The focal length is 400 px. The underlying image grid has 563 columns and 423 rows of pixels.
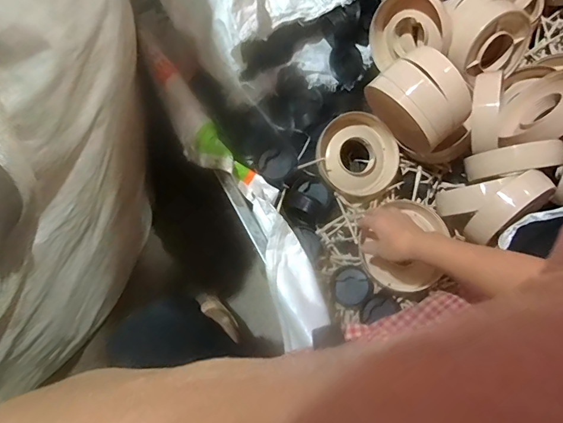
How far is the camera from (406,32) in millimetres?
769

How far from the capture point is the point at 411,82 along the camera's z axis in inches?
24.38

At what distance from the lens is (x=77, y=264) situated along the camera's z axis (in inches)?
25.47

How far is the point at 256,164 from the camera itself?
77.8 centimetres

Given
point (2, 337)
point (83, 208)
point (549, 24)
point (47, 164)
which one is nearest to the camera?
point (47, 164)

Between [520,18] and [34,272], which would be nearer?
[34,272]

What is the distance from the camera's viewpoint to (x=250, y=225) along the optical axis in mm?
687

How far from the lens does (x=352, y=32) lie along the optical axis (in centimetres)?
82.2

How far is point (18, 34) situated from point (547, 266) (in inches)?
28.68

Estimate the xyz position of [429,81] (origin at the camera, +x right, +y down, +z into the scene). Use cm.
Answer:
(23.0, -20.2, 61.1)

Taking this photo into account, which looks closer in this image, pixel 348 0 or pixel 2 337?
pixel 2 337

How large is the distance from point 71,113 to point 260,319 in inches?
21.10

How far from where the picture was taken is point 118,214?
0.775 metres

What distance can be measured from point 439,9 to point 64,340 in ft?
2.780

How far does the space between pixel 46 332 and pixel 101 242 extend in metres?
0.160

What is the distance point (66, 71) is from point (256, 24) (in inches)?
13.39

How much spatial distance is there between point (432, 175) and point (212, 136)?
0.429m

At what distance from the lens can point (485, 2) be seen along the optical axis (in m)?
0.689

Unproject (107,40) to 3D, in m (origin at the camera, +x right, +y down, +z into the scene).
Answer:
(-0.245, -0.243, 0.592)

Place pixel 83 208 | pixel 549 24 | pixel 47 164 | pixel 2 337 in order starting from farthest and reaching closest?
pixel 549 24 → pixel 83 208 → pixel 2 337 → pixel 47 164

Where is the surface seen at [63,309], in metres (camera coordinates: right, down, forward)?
(-0.337, 0.153, 0.653)

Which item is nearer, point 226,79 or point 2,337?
point 2,337

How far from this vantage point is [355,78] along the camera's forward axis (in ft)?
2.741
